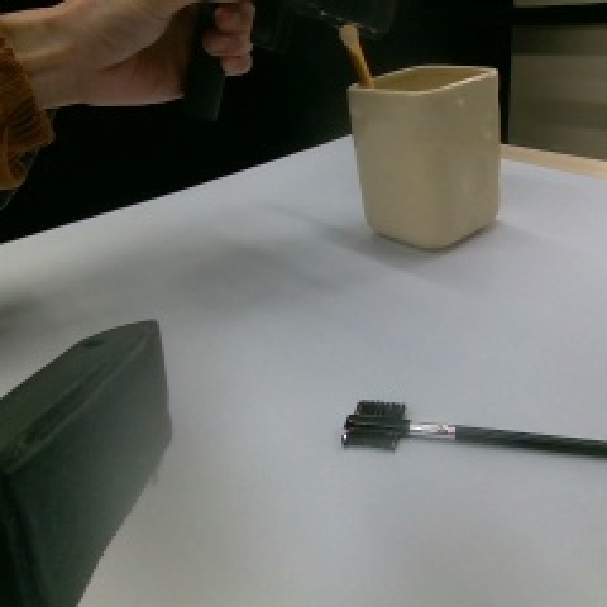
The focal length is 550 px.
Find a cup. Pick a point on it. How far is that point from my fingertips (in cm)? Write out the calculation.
Where the fingertips would meet: pixel (426, 334), depth ~ 11.2 cm
Cup: pixel (426, 112), depth ~ 33.3 cm
Forward = object depth - fingertip depth = 33.3 - 11.2 = 22.1 cm
Right of the fingertips ~ 1.7 cm
Down from the fingertips ~ -12.1 cm
Straight-line distance = sqrt(forward**2 + right**2 + down**2) = sqrt(22.1**2 + 1.7**2 + (-12.1)**2) = 25.3 cm
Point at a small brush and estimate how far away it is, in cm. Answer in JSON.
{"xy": [375, 428], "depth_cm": 24.0}
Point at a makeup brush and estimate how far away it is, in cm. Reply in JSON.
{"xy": [352, 46], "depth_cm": 37.5}
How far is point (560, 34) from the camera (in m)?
1.490
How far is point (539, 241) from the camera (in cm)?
38.2
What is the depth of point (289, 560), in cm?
19.4
